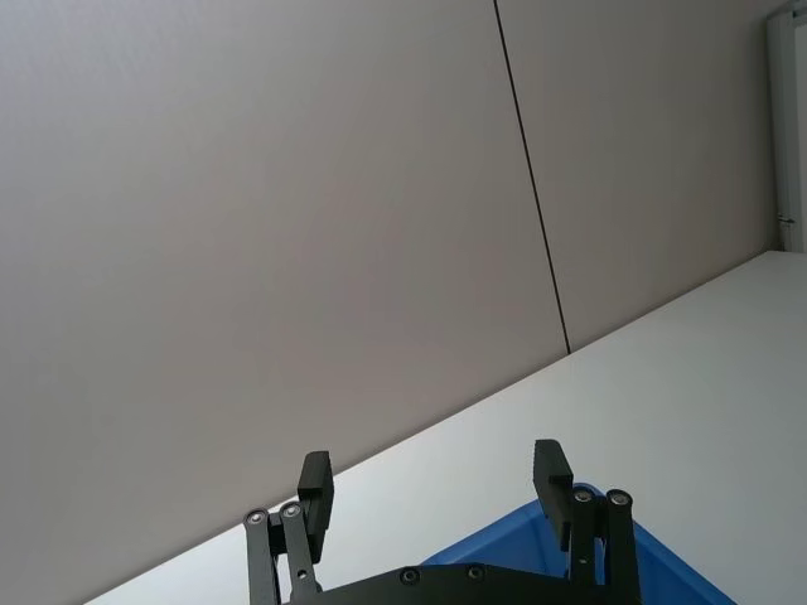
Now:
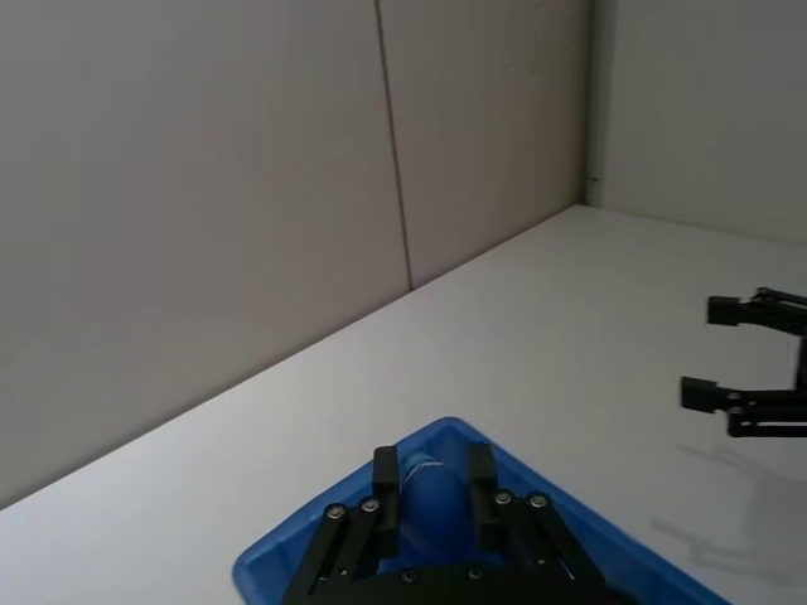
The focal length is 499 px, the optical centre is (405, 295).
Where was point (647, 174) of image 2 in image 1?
out of view
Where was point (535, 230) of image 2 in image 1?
[715, 283]
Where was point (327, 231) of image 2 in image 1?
[477, 300]
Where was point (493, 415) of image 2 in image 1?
[647, 489]
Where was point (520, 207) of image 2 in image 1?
[693, 260]
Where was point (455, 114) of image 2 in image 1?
[604, 176]
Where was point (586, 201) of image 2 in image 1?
[783, 245]
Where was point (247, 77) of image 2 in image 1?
[399, 177]
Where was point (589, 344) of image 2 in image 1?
[774, 415]
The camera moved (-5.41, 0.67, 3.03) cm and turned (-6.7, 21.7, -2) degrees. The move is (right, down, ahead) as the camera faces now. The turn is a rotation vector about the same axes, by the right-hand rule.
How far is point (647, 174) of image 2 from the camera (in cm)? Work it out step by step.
Match in image 1: out of view, so can't triangulate
Estimated depth ≈ 81.7 cm
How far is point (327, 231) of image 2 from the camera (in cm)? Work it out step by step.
Match in image 1: (477, 300)
Lens distortion: small
With the camera's turn undone = (477, 300) rotated by (6.7, -21.7, 2) degrees = (286, 239)
Shift in x = 286 − 327 = -41 px
Pixels from centre = 286 − 405 = -119 px
Depth = (focal length × move right − pixels from centre × move ahead) / shift = (499 × (-5.41) − (-119) × 3.03) / (-41) = (-2699.59 − (-360.57)) / (-41) = -2339.02 / (-41) = 57.0 cm
